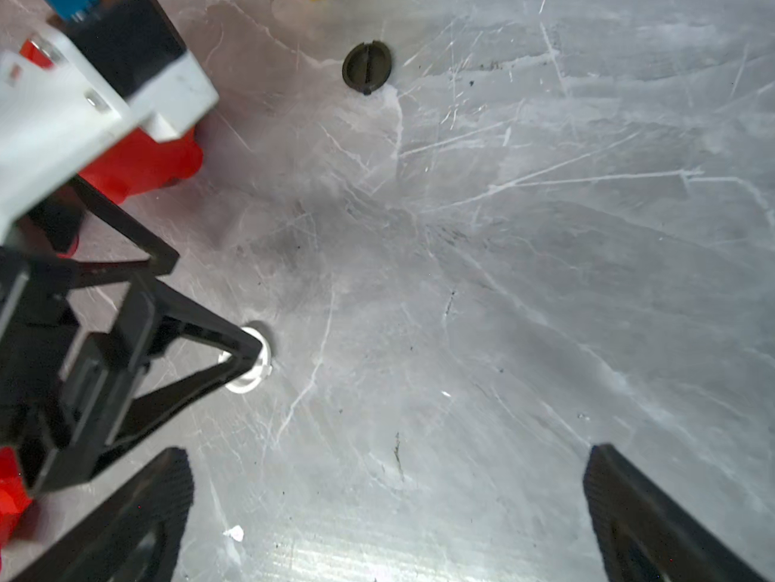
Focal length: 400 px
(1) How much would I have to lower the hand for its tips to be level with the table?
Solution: Approx. 11.9 centimeters.
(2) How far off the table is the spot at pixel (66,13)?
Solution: Approx. 15.5 centimeters.
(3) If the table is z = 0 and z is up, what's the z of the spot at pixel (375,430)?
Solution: Approx. 0.0 centimeters.
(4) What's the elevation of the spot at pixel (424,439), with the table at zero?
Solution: Approx. 0.0 centimeters.
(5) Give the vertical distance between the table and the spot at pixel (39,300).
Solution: Approx. 14.2 centimeters.
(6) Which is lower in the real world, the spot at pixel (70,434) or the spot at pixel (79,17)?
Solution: The spot at pixel (70,434).
